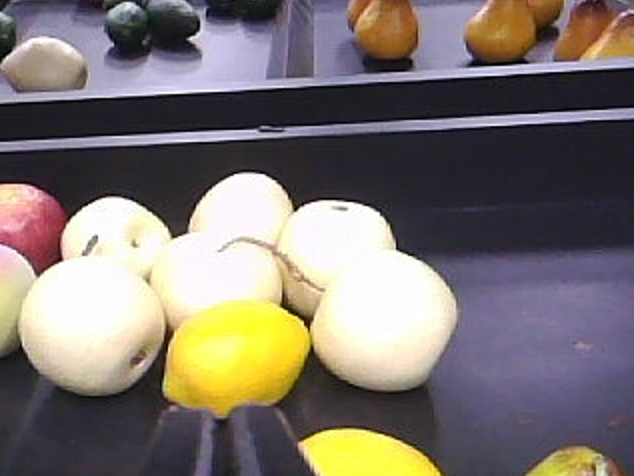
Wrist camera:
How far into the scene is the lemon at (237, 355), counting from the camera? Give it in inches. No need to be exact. 21 inches
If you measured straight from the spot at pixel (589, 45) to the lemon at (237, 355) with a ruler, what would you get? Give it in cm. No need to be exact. 64 centimeters
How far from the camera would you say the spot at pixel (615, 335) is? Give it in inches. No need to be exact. 25 inches
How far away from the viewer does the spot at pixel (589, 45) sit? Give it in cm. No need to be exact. 104 centimeters
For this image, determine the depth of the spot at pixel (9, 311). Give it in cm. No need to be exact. 61 centimeters
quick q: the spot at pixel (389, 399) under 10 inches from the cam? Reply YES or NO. NO
